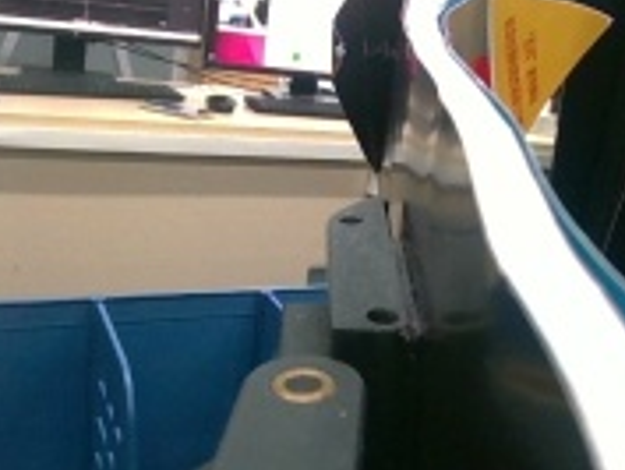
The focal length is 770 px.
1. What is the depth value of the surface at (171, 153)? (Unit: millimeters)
1563 millimeters
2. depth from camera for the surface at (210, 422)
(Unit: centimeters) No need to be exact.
40 centimeters
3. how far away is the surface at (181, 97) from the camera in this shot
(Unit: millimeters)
1817 millimeters
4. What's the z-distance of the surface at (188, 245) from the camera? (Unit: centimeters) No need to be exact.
165 centimeters
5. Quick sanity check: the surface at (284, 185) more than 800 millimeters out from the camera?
Yes
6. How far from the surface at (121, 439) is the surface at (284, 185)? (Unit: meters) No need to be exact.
1.41 meters
